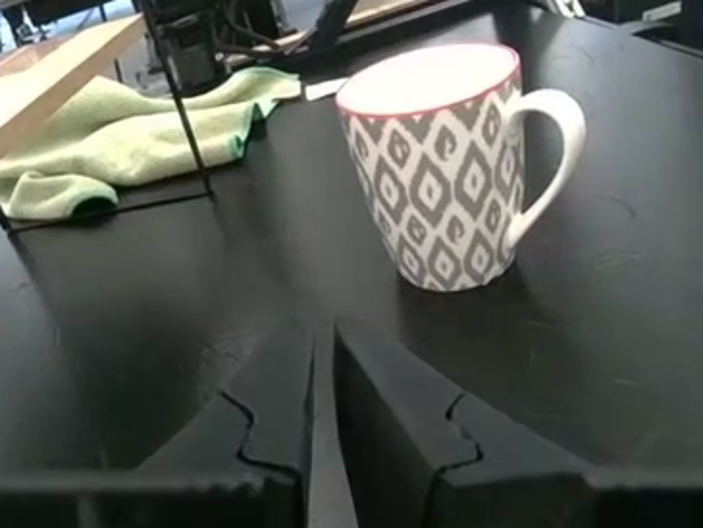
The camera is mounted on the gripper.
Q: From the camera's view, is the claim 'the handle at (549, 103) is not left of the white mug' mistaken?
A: no
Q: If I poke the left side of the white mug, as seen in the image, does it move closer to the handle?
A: yes
